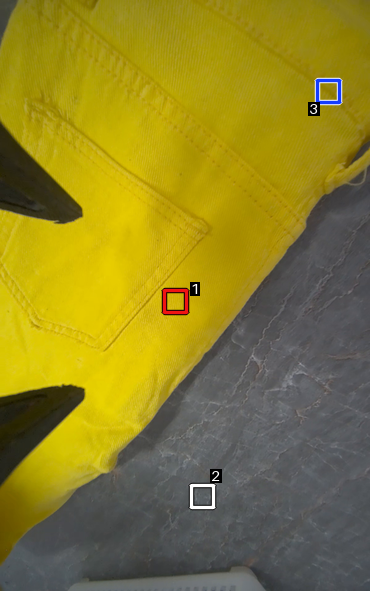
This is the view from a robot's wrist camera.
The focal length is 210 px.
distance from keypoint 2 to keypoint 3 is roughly 0.32 m
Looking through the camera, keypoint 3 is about 0.09 m away.
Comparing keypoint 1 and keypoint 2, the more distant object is keypoint 2.
